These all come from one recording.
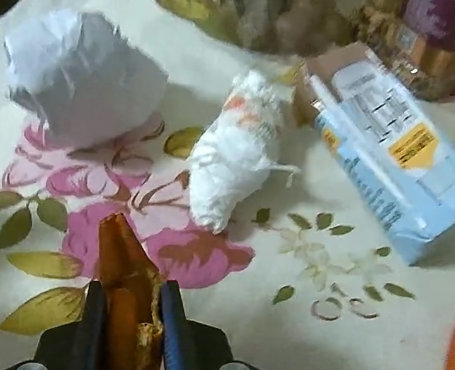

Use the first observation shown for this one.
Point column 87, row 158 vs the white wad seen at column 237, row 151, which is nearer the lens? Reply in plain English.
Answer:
Depth-wise, of point column 87, row 158 and the white wad seen at column 237, row 151, the nearer is the white wad seen at column 237, row 151.
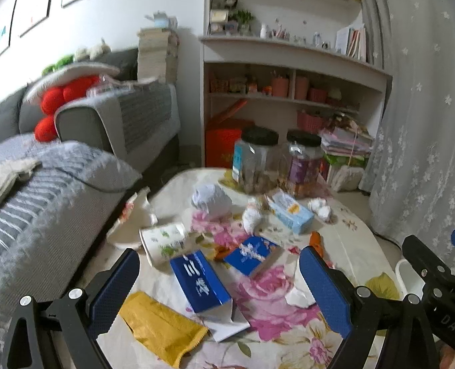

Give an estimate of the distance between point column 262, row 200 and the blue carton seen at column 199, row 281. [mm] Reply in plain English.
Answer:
Straight-line distance, point column 262, row 200 to the blue carton seen at column 199, row 281: 297 millimeters.
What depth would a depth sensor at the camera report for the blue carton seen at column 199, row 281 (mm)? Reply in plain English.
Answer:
From the lens, the blue carton seen at column 199, row 281 is about 271 millimeters away.
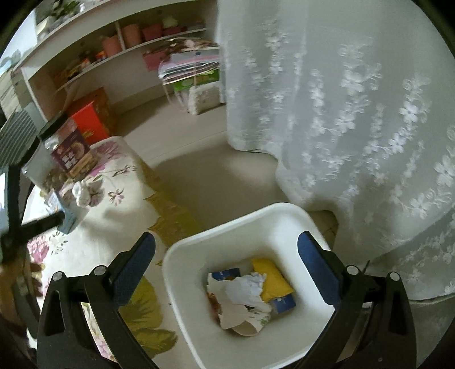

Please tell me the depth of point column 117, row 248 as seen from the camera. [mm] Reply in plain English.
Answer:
The depth of point column 117, row 248 is 233 millimeters.
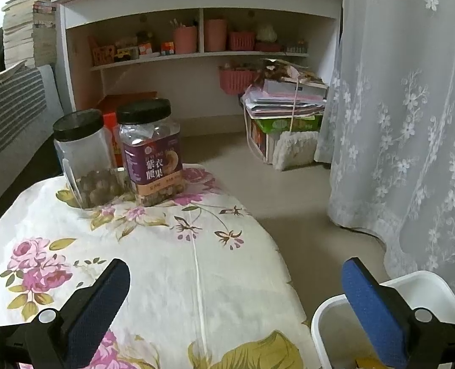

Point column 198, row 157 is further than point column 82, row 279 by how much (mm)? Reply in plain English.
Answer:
Point column 198, row 157 is farther from the camera than point column 82, row 279 by 873 millimeters.
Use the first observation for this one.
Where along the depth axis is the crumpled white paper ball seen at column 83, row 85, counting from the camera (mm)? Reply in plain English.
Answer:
From where the picture was taken, the crumpled white paper ball seen at column 83, row 85 is about 190 millimeters away.
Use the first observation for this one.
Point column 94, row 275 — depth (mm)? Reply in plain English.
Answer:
The distance from the camera to point column 94, row 275 is 188 millimeters.
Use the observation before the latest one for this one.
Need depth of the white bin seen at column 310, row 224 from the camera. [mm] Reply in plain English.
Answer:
The camera is separated from the white bin seen at column 310, row 224 by 238 millimeters.
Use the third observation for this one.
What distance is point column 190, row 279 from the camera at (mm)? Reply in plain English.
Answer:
The photo places point column 190, row 279 at a depth of 289 millimeters.
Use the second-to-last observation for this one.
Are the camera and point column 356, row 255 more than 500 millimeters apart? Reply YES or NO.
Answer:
NO
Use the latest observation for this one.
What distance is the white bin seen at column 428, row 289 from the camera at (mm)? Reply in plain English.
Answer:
The range from the camera to the white bin seen at column 428, row 289 is 283 millimeters.
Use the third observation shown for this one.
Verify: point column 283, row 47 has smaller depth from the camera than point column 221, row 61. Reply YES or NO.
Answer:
YES
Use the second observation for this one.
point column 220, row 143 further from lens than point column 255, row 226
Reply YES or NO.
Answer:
YES
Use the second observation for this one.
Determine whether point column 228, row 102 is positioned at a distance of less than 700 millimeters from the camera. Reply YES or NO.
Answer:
NO
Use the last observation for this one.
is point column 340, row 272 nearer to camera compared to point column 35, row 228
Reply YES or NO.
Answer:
NO
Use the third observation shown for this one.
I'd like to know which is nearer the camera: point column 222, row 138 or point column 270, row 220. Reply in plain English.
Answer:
Of point column 222, row 138 and point column 270, row 220, the shallower in depth is point column 270, row 220.
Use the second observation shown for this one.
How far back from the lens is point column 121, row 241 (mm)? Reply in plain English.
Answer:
Measured from the camera, point column 121, row 241 is 368 millimeters away.
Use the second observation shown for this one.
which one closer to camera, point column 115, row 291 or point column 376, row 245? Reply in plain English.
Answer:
Of point column 115, row 291 and point column 376, row 245, the shallower in depth is point column 115, row 291.
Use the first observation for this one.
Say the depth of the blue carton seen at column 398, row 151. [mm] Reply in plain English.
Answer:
From where the picture was taken, the blue carton seen at column 398, row 151 is about 209 millimeters away.
